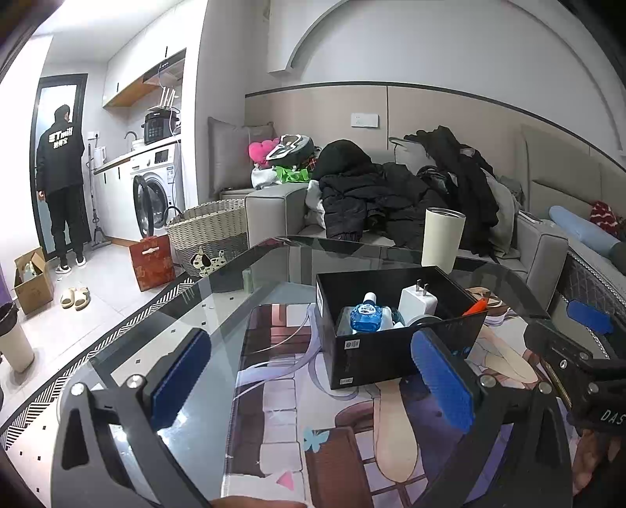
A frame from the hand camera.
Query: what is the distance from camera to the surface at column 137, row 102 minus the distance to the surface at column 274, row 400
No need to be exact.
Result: It's 162 cm farther away.
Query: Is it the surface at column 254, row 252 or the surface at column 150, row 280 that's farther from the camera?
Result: The farther one is the surface at column 150, row 280.
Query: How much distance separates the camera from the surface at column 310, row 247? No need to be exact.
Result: I'd estimate 66 cm.
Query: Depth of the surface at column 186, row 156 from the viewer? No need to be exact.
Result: 121 cm.
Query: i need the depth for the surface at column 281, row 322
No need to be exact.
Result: Looks like 32 cm.
